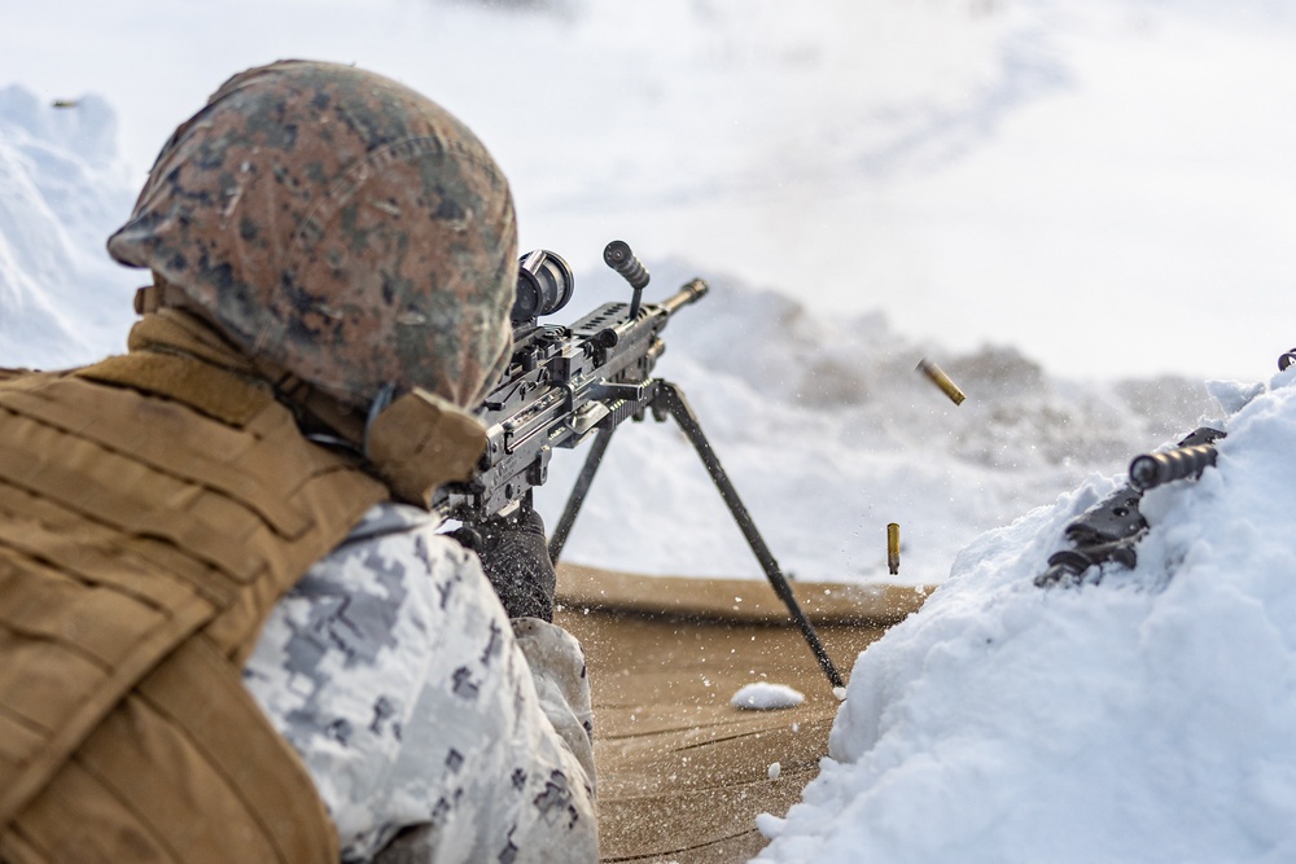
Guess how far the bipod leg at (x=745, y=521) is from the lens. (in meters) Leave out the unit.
1.870
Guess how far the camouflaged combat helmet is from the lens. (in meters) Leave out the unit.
1.052
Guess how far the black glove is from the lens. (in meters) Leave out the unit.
1.382
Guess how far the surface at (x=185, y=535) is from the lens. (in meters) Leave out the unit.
0.995
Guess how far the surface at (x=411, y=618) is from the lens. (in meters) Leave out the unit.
1.033
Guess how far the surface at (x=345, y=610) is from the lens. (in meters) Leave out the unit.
1.017
